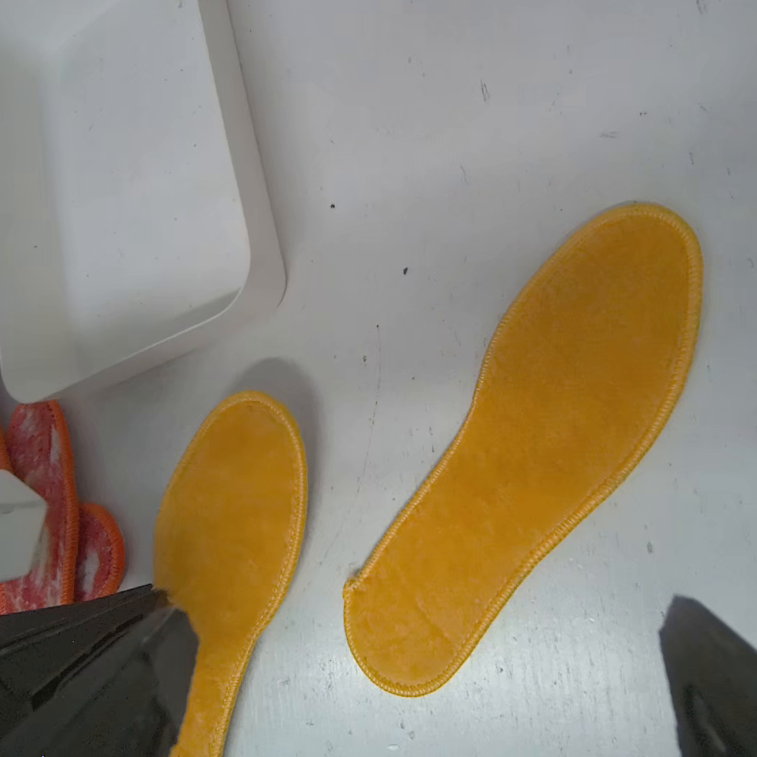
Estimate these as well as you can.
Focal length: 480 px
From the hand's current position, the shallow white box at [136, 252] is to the left.
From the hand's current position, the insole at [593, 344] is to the right.
